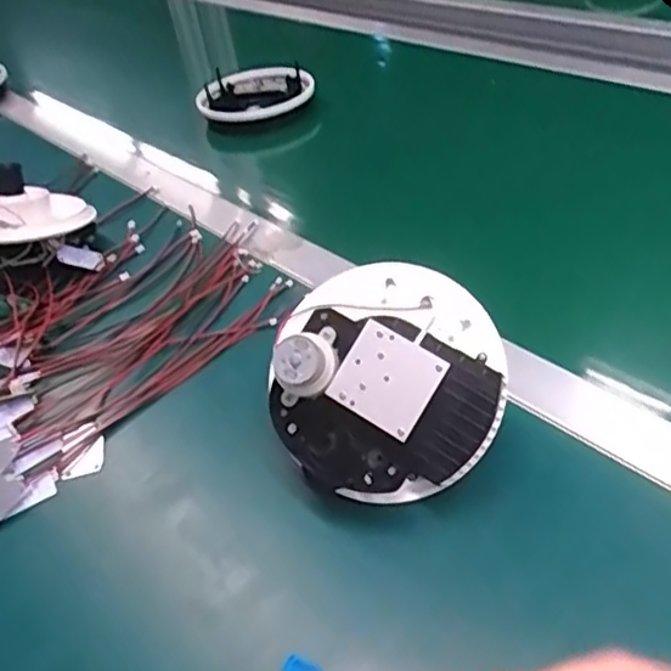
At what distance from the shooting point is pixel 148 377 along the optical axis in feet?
1.573

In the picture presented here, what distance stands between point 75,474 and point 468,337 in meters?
0.242

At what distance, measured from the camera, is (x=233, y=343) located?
1.620ft

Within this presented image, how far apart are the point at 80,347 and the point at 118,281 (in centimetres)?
7.5

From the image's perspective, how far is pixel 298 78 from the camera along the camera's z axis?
0.791 metres

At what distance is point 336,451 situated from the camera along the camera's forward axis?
36.8 cm

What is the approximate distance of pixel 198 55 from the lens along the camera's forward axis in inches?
56.30

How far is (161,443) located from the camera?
43.1 centimetres

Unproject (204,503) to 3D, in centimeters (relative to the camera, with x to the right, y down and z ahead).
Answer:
(-7.2, 9.2, 39.1)

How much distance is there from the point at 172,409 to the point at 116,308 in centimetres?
12.5

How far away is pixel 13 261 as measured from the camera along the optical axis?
57.7 centimetres

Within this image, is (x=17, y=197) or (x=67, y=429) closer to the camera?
(x=67, y=429)

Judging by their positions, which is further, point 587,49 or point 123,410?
point 587,49

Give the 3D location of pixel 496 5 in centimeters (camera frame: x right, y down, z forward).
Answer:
(31.6, -64.8, 140.3)

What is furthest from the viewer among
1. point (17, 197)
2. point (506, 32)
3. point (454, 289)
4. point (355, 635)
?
point (506, 32)

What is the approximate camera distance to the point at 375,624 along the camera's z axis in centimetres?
33.9

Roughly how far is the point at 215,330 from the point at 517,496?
24.2 cm

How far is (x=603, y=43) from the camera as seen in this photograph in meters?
1.470

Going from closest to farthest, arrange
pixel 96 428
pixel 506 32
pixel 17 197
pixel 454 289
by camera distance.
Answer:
pixel 454 289
pixel 96 428
pixel 17 197
pixel 506 32

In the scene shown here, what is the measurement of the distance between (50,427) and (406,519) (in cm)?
23.3

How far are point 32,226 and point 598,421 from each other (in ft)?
1.427

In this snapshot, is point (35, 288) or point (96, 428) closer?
point (96, 428)

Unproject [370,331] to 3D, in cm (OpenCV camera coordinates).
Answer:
(1.7, -0.2, 35.9)
